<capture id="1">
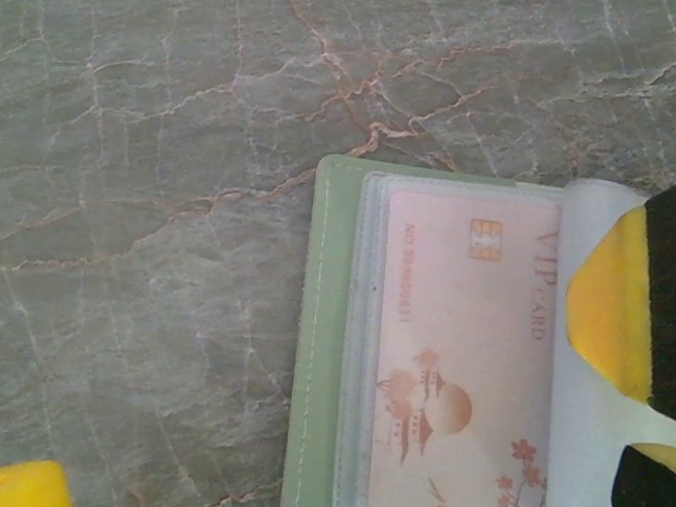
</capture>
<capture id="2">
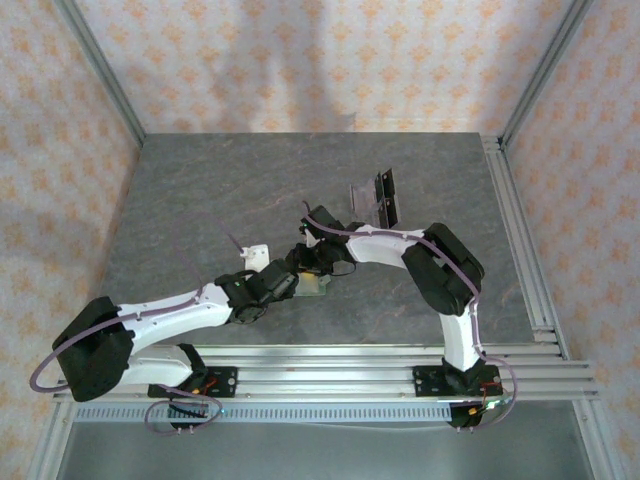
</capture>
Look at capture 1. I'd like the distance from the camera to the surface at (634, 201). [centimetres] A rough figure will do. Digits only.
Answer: 16
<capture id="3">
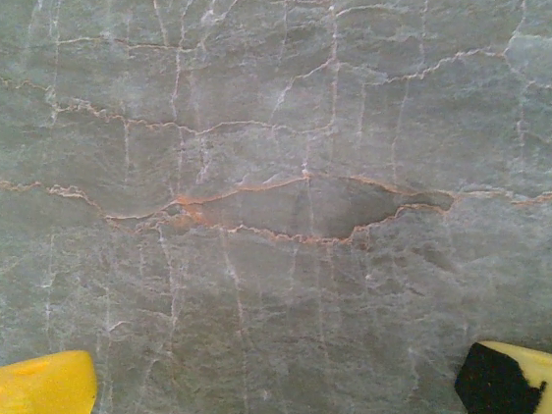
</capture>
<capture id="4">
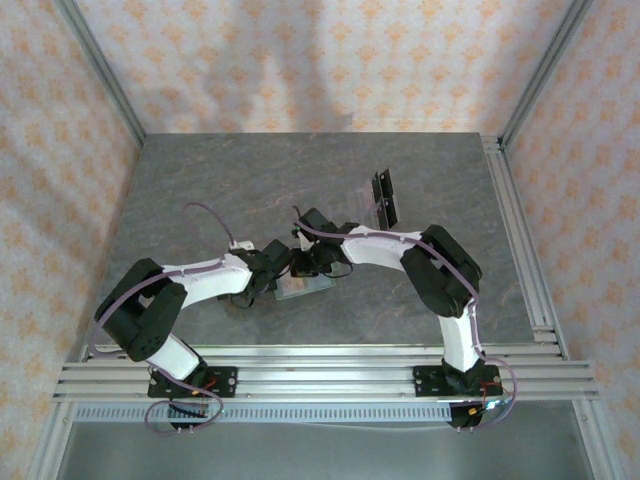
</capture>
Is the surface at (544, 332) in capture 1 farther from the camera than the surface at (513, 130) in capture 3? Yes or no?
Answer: yes
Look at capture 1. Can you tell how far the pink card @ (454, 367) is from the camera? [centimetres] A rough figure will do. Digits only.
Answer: 14
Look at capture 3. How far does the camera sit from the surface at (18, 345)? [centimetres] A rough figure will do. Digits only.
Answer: 12
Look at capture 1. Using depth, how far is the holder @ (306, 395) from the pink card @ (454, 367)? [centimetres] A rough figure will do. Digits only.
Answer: 4
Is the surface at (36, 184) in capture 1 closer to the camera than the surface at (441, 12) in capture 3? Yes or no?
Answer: no
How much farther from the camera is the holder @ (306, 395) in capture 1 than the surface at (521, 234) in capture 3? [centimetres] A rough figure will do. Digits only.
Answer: 5
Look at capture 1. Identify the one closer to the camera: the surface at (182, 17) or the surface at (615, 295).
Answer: surface at (615, 295)
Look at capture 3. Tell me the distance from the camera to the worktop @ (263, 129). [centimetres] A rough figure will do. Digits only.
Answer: 11
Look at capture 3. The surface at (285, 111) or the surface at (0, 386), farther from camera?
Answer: surface at (285, 111)
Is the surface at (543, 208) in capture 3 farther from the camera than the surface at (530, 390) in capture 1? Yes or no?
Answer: no
